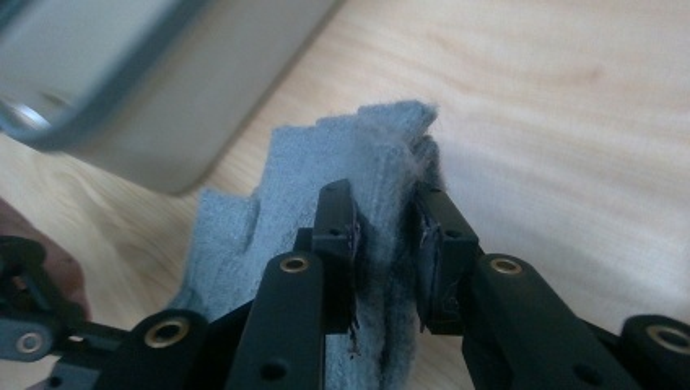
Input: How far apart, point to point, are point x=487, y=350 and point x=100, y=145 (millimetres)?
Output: Somewhere around 195mm.
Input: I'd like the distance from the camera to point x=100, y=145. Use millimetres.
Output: 178mm or so.
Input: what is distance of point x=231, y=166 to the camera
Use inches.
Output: Roughly 9.2in.
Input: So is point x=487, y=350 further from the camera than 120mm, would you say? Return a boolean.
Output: False
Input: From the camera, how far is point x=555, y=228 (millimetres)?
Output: About 151mm from the camera.
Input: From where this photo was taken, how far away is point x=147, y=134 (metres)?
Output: Estimated at 0.191m.
